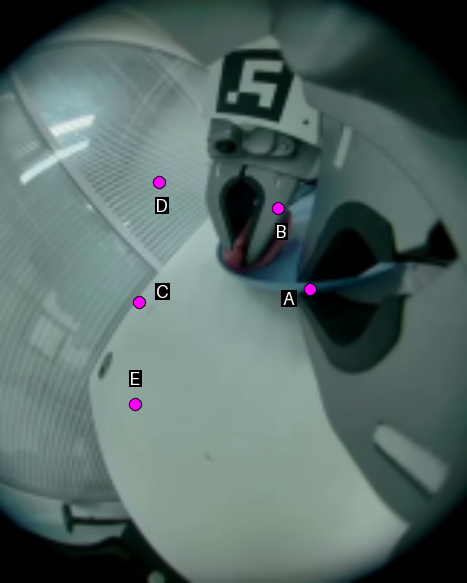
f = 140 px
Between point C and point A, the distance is 0.385 metres.
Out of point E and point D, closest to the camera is point E.
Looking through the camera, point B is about 0.104 metres away.
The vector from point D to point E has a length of 0.658 metres.
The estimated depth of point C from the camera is 0.326 metres.
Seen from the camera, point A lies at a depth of 0.093 metres.
